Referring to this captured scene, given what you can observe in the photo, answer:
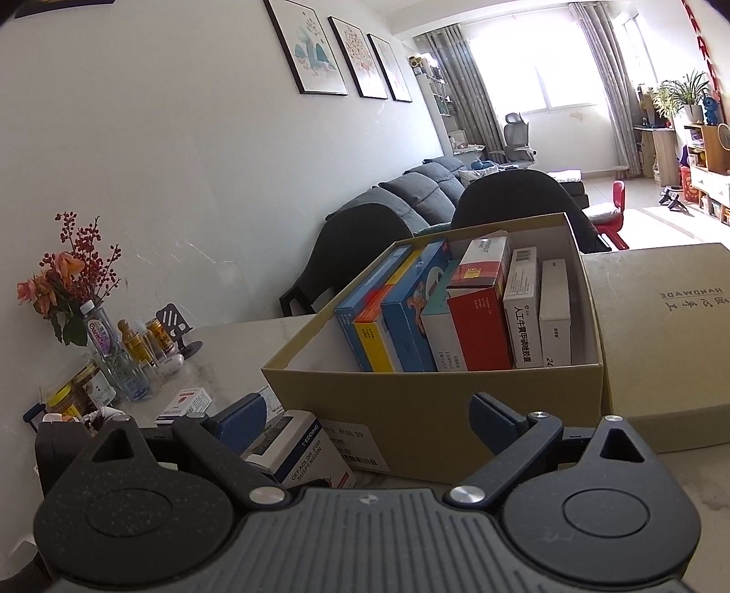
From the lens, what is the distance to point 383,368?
13.90 inches

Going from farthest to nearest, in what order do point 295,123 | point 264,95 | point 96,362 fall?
1. point 295,123
2. point 264,95
3. point 96,362

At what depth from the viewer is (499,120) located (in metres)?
3.786

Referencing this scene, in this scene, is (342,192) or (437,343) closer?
(437,343)

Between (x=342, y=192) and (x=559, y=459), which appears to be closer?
(x=559, y=459)

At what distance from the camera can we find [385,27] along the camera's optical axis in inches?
102.73

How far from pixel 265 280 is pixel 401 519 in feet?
3.988

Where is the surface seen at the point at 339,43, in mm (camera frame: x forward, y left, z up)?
(1748, 195, 1837)

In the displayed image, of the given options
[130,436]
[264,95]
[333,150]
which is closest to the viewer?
[130,436]

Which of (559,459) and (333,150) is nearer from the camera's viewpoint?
(559,459)

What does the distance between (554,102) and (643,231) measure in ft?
8.128

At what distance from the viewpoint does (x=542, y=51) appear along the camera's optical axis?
117.46 inches

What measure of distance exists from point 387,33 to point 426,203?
227.0 cm

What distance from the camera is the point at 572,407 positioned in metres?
0.155

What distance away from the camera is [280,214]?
4.202 feet

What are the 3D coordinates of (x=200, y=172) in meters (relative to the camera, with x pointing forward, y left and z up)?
(0.948, 0.546, 0.471)

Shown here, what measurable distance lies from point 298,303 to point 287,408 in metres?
1.034

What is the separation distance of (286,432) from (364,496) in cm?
19.6

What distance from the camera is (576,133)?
3399 millimetres

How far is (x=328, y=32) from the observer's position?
1.638 meters

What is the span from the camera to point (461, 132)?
12.817 feet

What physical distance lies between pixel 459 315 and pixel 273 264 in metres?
1.042

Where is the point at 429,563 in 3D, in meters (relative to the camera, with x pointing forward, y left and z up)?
(0.041, -0.009, -0.037)
